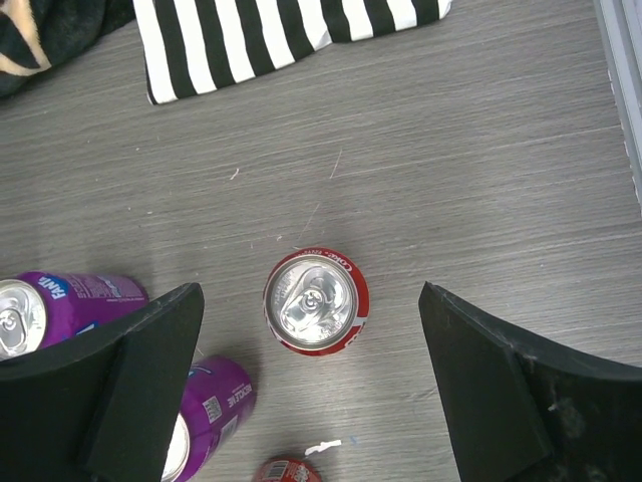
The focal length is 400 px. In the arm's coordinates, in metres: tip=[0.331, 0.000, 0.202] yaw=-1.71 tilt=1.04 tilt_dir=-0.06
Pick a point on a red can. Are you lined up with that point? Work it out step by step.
Red can: pixel (315, 293)
Spot straight below the gripper: (328, 298)
Offset right in the picture ≈ -0.007 m
Offset up in the picture ≈ 0.003 m
Picture right, in the arm's axes = (cos(yaw), sin(yaw)) = (cos(-1.71), sin(-1.71)) = (-0.139, -0.990)
Picture up, in the arm's axes = (-sin(yaw), cos(yaw)) = (0.990, -0.139)
Move = offset right × picture right + offset up × picture up = -0.007 × (-0.139, -0.990) + 0.003 × (0.990, -0.139) = (0.004, 0.007) m
Goal = tip + move = (0.331, 0.000) + (0.004, 0.007) = (0.335, 0.007) m
Length of the move = √(0.004² + 0.007²) = 0.008 m
Lined up (within 0.02 m)? 0.008 < 0.02, so yes
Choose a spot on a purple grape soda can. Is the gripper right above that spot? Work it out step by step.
Purple grape soda can: pixel (47, 308)
Spot straight below the gripper: (328, 298)
Offset right in the picture ≈ -0.180 m
Offset up in the picture ≈ -0.006 m
Picture right, in the arm's axes = (cos(yaw), sin(yaw)) = (cos(-1.71), sin(-1.71)) = (-0.139, -0.990)
Picture up, in the arm's axes = (-sin(yaw), cos(yaw)) = (0.990, -0.139)
Move = offset right × picture right + offset up × picture up = -0.180 × (-0.139, -0.990) + (-0.006) × (0.990, -0.139) = (0.019, 0.179) m
Goal = tip + move = (0.331, 0.000) + (0.019, 0.179) = (0.350, 0.179) m
Length of the move = √(0.019² + 0.179²) = 0.180 m
Lined up (within 0.02 m)? 0.180 ≥ 0.02, so no
